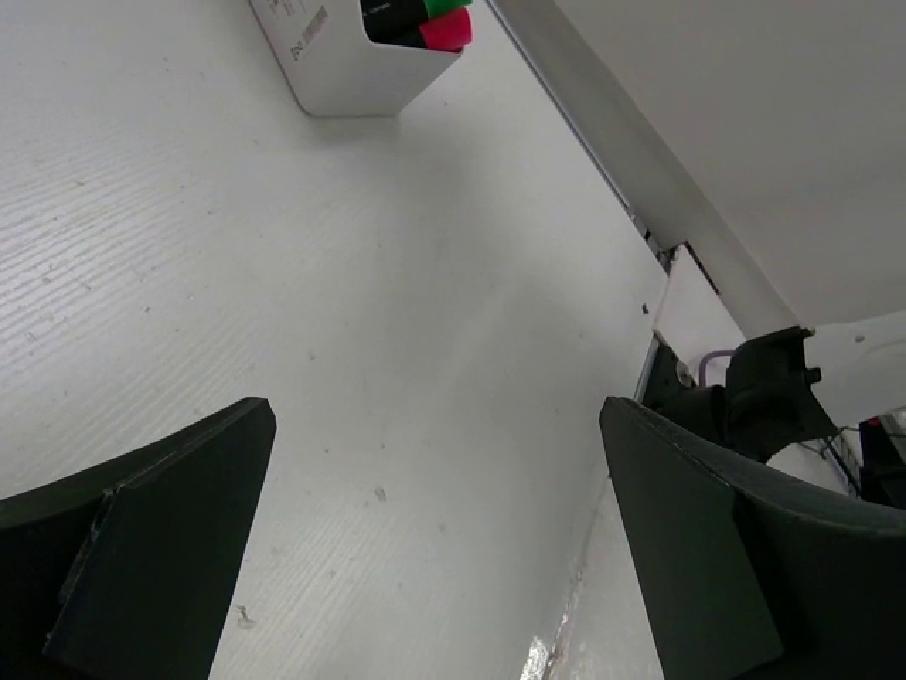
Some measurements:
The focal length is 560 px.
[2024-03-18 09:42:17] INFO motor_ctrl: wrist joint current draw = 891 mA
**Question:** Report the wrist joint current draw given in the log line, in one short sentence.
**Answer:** The wrist joint current draw is 891 mA.

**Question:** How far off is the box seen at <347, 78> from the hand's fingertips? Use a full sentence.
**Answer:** The separation between the fingertips and the box seen at <347, 78> measures 258 millimetres.

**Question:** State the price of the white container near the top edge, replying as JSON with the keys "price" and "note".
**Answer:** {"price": null, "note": "The price can't be told from the photo."}

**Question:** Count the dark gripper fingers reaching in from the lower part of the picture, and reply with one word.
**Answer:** Two

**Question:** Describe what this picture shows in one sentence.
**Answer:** A dark gripper is held over a scuffed, pale surface, with part of a white box holding colourful-ended items at the top and some black equipment to the right.

